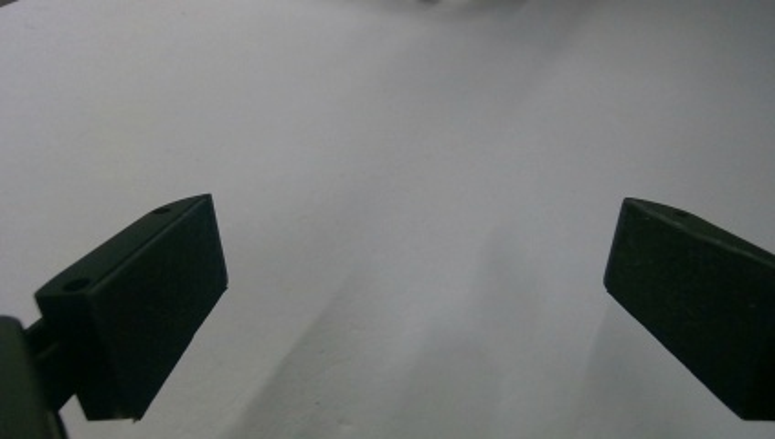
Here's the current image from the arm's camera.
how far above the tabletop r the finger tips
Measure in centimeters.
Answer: 3.4 centimetres
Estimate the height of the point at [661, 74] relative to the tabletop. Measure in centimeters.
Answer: 0.0 centimetres
